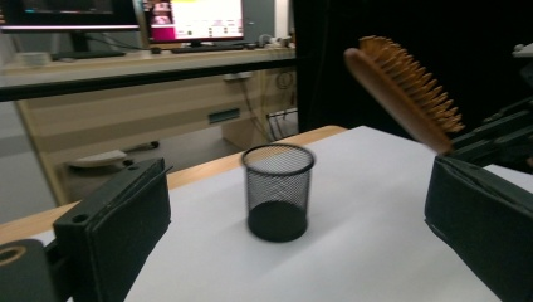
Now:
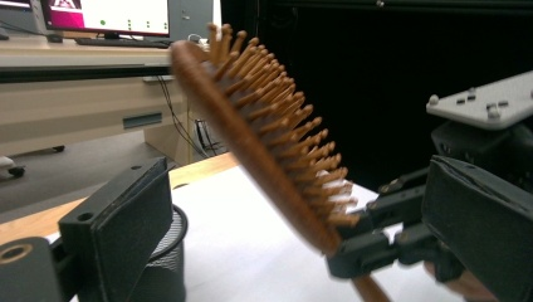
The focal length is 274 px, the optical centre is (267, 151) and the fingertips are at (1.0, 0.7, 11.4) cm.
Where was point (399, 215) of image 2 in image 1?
[500, 132]
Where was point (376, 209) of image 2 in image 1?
[480, 131]
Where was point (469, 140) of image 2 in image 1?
out of view
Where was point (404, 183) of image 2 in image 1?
[503, 112]
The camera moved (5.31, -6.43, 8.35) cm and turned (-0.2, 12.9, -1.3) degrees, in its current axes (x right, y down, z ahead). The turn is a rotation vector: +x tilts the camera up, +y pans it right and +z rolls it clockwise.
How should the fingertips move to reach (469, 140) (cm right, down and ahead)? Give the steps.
In image 1: out of view, so can't triangulate
Estimated depth ≈ 16.4 cm
Right of the camera ≈ 12.3 cm
Down from the camera ≈ -0.7 cm
Offset = (right, down, depth) − fingertips = (12.3, -0.7, 16.4) − (1.0, 0.7, 11.4) = (11.3, -1.4, 5.0) cm
Would the fingertips close on that exact spot? no
